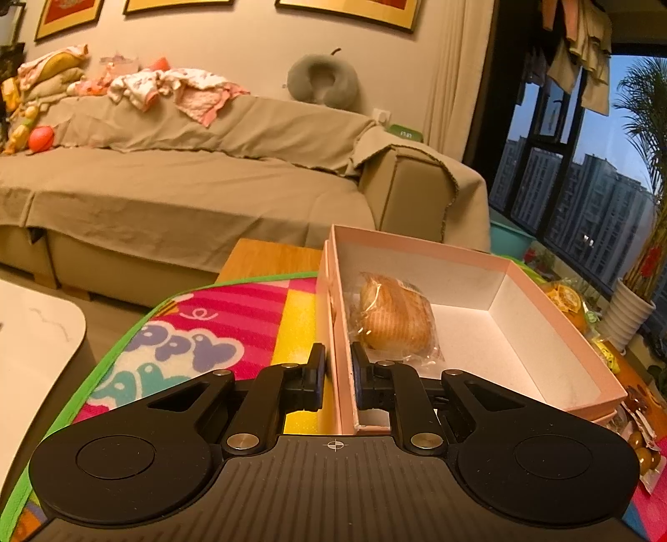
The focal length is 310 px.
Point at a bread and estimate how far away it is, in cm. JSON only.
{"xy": [396, 319], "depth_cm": 21.2}
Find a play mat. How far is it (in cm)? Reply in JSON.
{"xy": [200, 334], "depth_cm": 20.4}
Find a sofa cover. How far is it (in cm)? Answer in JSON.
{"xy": [188, 188], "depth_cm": 76.0}
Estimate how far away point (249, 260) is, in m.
0.341
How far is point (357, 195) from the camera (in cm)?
97.5
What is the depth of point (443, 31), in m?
0.971
